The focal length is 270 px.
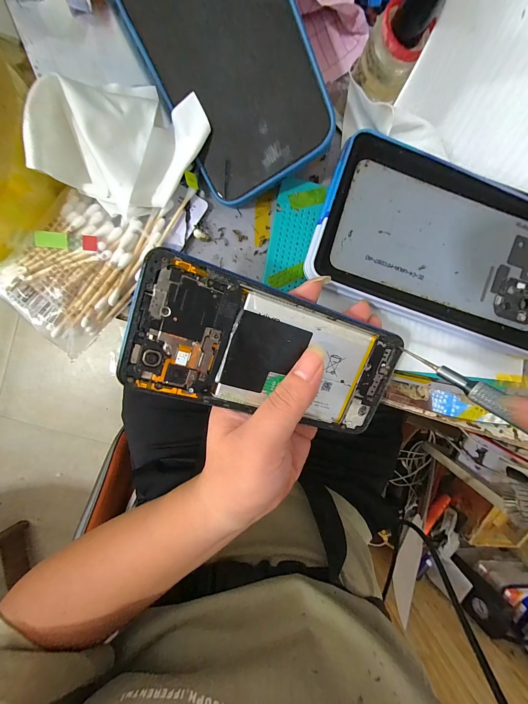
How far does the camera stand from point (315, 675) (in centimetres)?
19.9

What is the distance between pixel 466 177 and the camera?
0.580ft

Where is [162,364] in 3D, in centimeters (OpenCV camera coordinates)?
(-5.3, 0.7, 14.1)

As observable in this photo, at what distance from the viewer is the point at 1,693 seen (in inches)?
6.11

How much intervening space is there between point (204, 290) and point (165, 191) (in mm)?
77

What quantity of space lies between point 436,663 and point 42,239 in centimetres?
90.2

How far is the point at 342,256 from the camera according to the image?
0.582 ft

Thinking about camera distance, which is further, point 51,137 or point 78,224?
point 78,224

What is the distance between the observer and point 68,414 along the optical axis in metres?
0.904

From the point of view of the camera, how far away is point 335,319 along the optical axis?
0.160m

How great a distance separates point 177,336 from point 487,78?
0.241 meters

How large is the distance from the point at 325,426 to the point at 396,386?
0.072 metres

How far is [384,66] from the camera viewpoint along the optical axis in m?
0.149

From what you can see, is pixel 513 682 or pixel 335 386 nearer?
pixel 335 386

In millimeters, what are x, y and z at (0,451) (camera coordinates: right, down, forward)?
(-882, 333, 899)

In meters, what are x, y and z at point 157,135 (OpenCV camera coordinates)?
(-0.065, -0.131, 0.163)

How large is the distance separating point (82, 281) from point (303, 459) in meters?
0.190

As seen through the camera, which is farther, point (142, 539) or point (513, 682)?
point (513, 682)

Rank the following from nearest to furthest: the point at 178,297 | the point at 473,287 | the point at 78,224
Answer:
the point at 178,297
the point at 78,224
the point at 473,287

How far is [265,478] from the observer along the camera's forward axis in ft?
0.468

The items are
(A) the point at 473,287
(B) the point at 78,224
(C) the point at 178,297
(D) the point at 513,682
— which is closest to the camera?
(C) the point at 178,297

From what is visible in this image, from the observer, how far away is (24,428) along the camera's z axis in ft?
2.986

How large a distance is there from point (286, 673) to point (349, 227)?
1.038 ft
